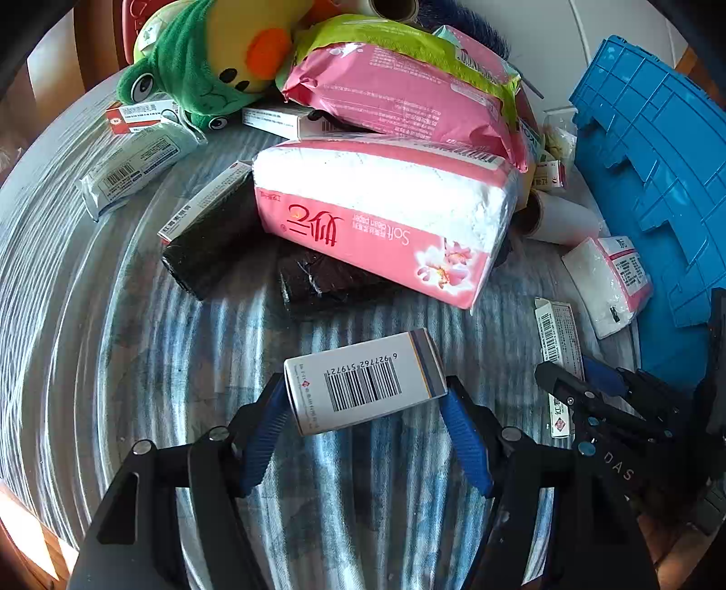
width of the white barcode box at pixel (x=354, y=384) in centimeters? Digits only.
2.9
